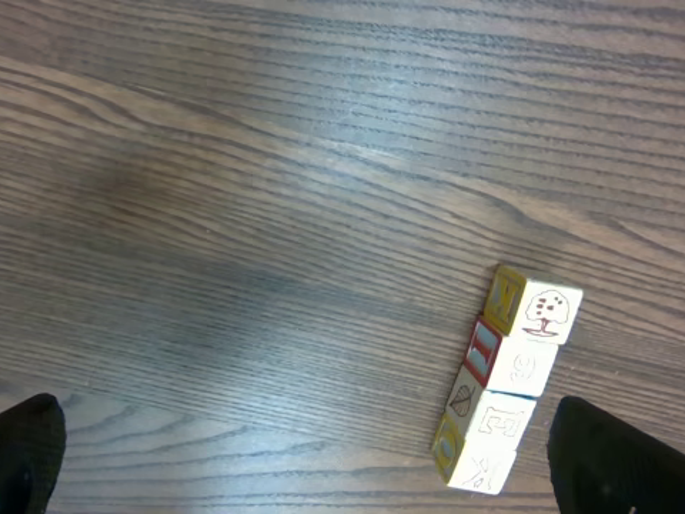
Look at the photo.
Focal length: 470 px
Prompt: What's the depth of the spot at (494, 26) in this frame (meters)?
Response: 0.224 meters

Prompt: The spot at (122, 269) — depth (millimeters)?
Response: 224 millimeters

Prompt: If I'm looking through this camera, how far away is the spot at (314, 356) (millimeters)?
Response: 253 millimeters

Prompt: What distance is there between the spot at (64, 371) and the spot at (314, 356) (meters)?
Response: 0.134 meters

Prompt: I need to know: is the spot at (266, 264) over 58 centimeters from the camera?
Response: No

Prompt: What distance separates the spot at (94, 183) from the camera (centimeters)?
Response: 21.2 centimeters

